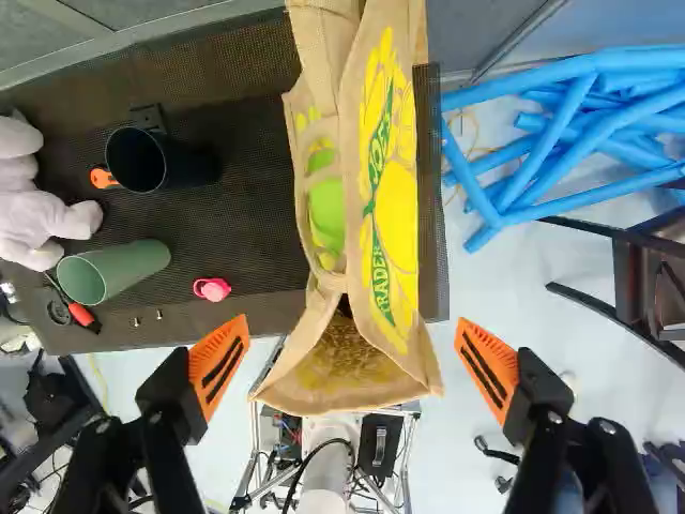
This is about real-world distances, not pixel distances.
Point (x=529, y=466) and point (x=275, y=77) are twenty-three inches apart.
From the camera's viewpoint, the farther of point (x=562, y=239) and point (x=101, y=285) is point (x=562, y=239).
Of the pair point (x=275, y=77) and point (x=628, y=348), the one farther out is point (x=628, y=348).
